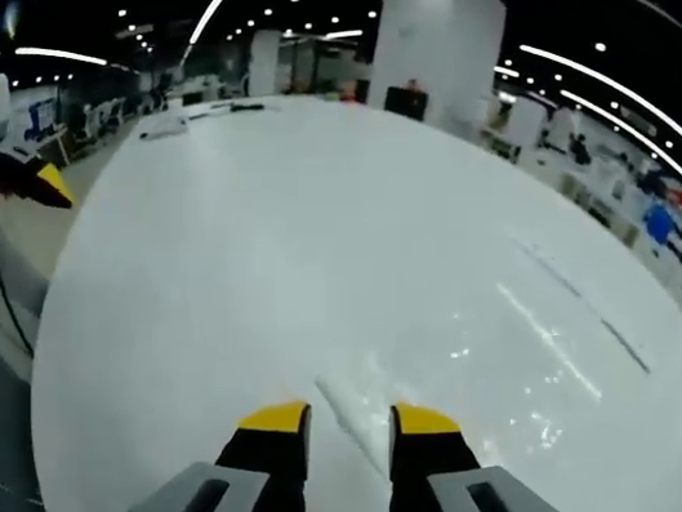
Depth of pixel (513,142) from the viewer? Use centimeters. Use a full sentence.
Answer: The camera is separated from pixel (513,142) by 188.3 cm.
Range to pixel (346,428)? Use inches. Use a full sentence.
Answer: Measured from the camera, pixel (346,428) is 5.4 in away.
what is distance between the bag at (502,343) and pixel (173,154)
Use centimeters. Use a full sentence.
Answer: The distance from the bag at (502,343) to pixel (173,154) is 65.4 cm.
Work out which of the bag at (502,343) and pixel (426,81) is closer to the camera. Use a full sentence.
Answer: Comparing how far the bag at (502,343) and pixel (426,81) are from the camera, the nearer is the bag at (502,343).
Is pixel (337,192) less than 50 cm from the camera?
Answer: Yes.
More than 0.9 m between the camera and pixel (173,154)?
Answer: No.
